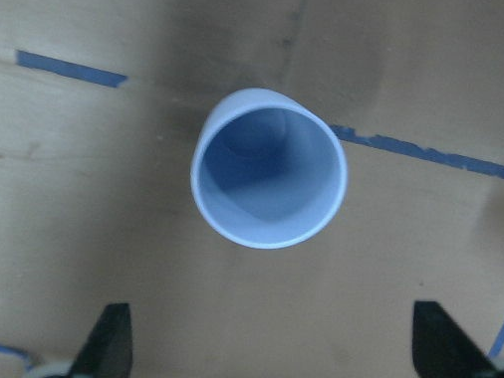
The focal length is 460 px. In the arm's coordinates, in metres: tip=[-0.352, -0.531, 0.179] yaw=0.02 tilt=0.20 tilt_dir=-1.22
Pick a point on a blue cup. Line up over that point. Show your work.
Blue cup: at (270, 163)
Going straight down, the gripper lands at: (239, 148)
Error right in the image ~ 0.022 m
Error up in the image ~ -0.010 m
Image right, in the arm's axes = (cos(yaw), sin(yaw)) = (cos(0.02), sin(0.02)) = (1.000, 0.020)
Image up, in the arm's axes = (-sin(yaw), cos(yaw)) = (-0.020, 1.000)
Move = error right * image right + error up * image up = 0.022 * (1.000, 0.020) + (-0.010) * (-0.020, 1.000) = (0.022, -0.010) m
Target = tip + move = (-0.352, -0.531) + (0.022, -0.010) = (-0.330, -0.541) m
Length of the move = sqrt(0.022**2 + (-0.010)**2) = 0.024 m
Lined up before moving (within 0.02 m)? 0.024 >= 0.02, so no
